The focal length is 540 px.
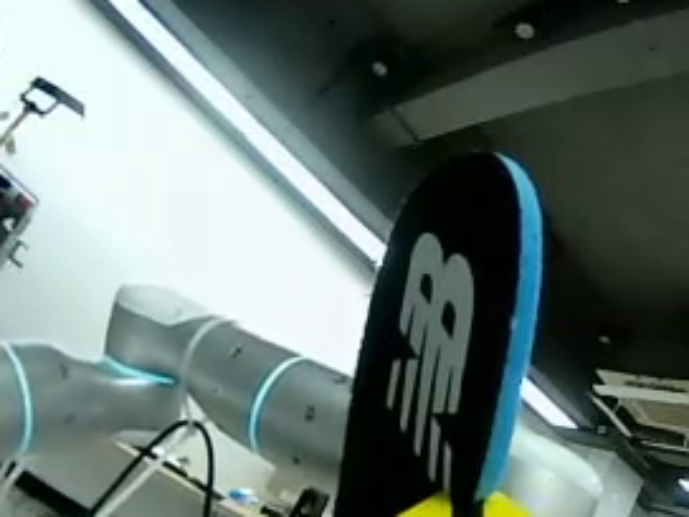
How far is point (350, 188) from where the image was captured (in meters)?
3.144

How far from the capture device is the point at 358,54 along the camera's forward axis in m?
3.182

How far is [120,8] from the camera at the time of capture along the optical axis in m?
2.799

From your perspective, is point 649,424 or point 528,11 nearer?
point 528,11

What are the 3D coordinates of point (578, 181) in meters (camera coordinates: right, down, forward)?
(1.382, -0.486, 2.962)

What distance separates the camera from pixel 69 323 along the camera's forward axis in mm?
2733

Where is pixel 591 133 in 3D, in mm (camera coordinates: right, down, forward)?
(1305, -708, 2623)

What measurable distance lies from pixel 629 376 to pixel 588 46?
2.552 meters

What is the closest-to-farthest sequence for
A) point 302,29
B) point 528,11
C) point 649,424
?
point 528,11 → point 302,29 → point 649,424

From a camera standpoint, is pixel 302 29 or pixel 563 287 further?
pixel 563 287

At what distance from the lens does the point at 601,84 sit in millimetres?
2000

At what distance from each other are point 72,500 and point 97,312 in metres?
1.161

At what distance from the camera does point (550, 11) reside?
6.985ft

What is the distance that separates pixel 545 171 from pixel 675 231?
88.2 centimetres

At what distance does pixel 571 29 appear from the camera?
1.958m

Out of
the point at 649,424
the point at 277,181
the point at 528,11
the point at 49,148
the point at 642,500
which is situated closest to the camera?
the point at 528,11

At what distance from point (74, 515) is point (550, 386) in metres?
3.546

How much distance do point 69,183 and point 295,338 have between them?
170.4 cm

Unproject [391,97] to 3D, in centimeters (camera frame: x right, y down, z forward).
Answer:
(24.9, -95.1, 305.8)

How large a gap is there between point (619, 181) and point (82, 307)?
123.66 inches

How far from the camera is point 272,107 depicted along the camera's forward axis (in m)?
2.956

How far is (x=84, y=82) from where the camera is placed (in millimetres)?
2803

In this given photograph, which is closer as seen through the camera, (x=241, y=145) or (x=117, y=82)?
(x=117, y=82)
